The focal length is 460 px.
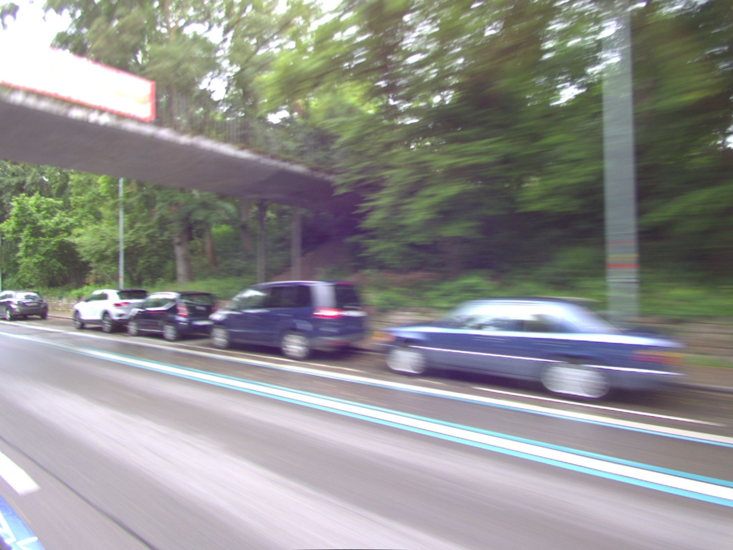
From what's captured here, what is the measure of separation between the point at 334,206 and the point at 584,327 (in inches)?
559

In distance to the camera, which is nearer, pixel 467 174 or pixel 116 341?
pixel 467 174

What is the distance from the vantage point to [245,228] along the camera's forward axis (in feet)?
80.0

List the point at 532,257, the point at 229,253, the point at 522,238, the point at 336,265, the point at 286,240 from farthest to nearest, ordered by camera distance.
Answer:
the point at 229,253, the point at 286,240, the point at 336,265, the point at 522,238, the point at 532,257

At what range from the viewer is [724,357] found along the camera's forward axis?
27.7 ft

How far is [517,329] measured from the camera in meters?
7.18

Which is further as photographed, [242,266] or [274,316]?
[242,266]

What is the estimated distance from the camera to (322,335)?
31.3ft

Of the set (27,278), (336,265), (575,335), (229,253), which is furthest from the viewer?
(27,278)

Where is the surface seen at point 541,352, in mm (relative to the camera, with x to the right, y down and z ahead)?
(2528, 1093, 6691)

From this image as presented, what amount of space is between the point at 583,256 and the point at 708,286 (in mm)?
2611

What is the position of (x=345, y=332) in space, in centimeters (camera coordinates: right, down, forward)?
(-45, 120, 981)

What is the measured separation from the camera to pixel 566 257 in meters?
11.3

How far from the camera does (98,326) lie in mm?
16139

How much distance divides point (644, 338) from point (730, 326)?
3.92 meters

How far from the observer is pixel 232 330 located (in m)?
11.3

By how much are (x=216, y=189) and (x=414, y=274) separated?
7553 millimetres

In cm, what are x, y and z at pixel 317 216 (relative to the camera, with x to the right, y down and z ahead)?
(-244, -284, 2258)

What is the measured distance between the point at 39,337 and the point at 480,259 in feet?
48.9

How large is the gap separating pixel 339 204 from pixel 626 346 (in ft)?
47.5

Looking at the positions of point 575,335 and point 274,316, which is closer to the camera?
point 575,335

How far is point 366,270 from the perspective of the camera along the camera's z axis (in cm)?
1776

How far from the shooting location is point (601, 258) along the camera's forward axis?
36.3 feet
